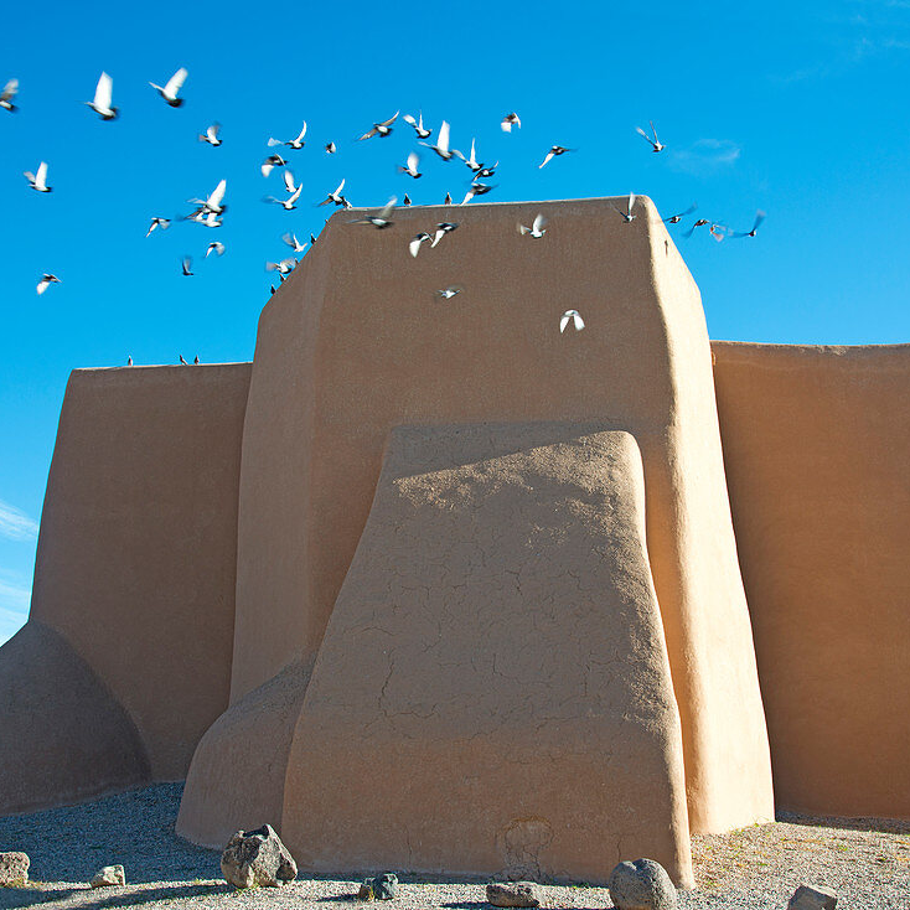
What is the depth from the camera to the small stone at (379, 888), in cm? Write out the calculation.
Opposite edges: (359, 886), (396, 886)
True span across the view ≈ 20.4 cm
Apparent span = 396 - 359 = 37 px
Focal length ≈ 990 px
Distance = focal length * true span / apparent span = 990 * 20.4 / 37 = 545.8 cm
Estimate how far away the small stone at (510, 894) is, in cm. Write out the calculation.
Opposite edges: (486, 895), (539, 894)
True span across the view ≈ 28.2 cm
Apparent span = sqrt((539 - 486)^2 + (895 - 894)^2) = 53 px
Distance = focal length * true span / apparent span = 990 * 28.2 / 53 = 526.8 cm
